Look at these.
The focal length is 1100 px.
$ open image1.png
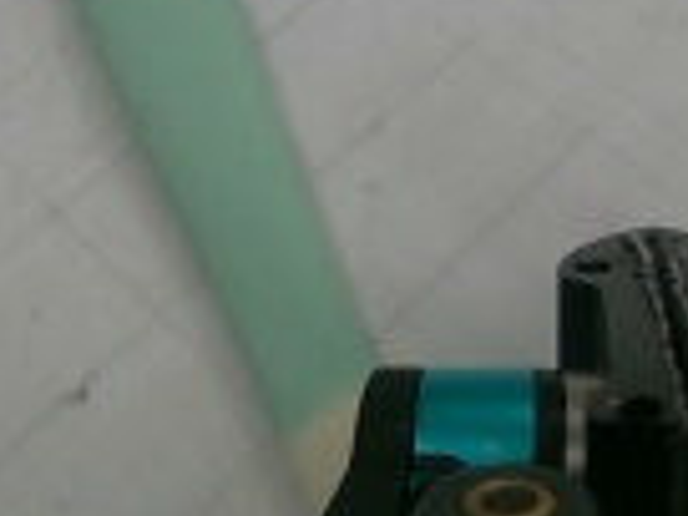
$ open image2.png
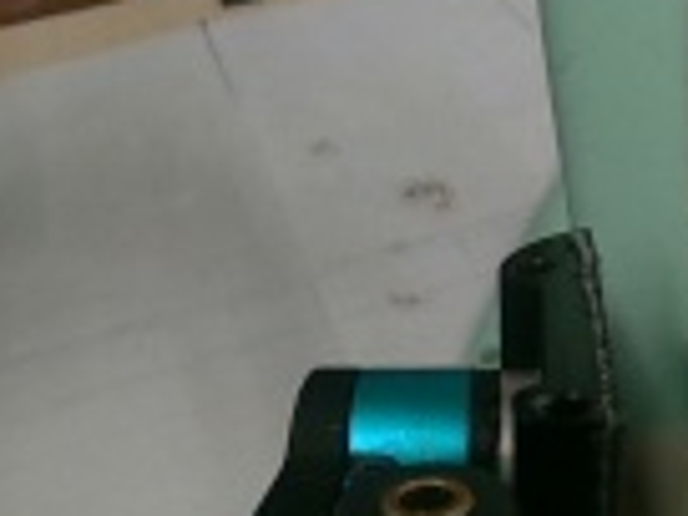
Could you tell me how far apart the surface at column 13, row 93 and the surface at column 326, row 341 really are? 225 mm
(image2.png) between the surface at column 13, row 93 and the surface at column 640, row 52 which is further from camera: The surface at column 13, row 93
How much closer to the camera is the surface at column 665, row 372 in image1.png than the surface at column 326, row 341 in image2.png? 242 mm
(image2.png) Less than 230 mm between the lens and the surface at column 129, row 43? No
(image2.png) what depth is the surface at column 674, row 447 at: 100 mm
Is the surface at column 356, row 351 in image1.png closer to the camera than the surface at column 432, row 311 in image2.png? Yes
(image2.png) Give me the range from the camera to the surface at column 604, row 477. 73 mm
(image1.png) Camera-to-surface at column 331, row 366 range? 114 mm
